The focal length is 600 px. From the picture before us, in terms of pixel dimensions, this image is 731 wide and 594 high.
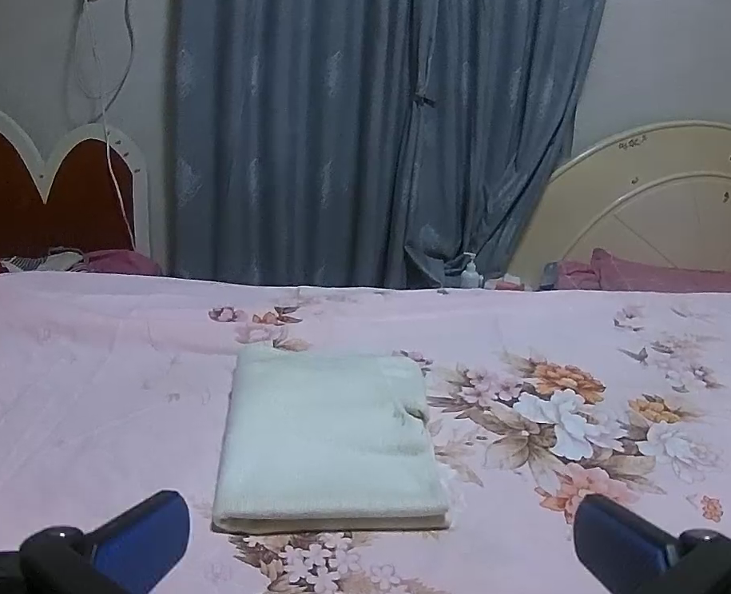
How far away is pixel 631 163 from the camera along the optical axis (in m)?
2.034

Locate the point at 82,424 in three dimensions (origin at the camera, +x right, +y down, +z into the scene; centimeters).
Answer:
(-28.7, 12.2, 54.2)

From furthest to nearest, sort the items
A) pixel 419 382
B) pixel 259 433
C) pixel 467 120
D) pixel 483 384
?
pixel 467 120, pixel 483 384, pixel 419 382, pixel 259 433

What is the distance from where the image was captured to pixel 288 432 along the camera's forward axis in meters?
0.502

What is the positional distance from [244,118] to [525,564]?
174.5 cm

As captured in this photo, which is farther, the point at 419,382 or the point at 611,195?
the point at 611,195

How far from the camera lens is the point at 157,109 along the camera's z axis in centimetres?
190.1

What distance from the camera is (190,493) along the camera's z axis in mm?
465

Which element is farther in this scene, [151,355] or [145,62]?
[145,62]

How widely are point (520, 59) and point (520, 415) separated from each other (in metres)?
1.644

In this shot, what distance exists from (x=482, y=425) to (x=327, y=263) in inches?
59.87

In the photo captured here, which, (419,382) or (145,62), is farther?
(145,62)

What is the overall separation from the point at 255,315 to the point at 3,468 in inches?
16.32

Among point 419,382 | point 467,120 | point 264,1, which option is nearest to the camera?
point 419,382

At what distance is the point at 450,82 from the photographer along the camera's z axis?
6.264ft

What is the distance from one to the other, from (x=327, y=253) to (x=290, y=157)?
14.12 inches

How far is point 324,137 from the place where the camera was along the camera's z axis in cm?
192.8

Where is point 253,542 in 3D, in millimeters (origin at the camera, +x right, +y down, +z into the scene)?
(-86, 183, 415)

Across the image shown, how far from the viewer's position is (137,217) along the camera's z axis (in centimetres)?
196.6

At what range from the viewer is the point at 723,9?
186.7 cm

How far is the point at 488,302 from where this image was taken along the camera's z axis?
0.927 meters

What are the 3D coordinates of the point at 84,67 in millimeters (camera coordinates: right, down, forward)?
(-991, -833, 1832)

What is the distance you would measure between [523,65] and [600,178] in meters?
0.505
